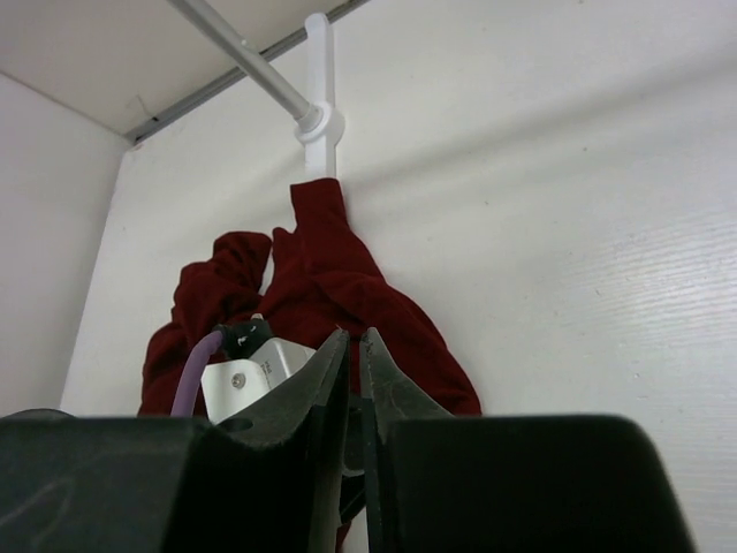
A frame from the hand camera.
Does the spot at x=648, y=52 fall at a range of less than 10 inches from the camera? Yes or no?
no
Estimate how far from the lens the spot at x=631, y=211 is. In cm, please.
32.5 centimeters.
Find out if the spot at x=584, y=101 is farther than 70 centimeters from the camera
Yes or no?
no
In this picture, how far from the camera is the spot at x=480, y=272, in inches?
I'd estimate 14.9 inches.
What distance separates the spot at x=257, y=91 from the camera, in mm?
677 millimeters or so.
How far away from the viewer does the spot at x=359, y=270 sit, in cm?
I'd estimate 41.2 centimeters.
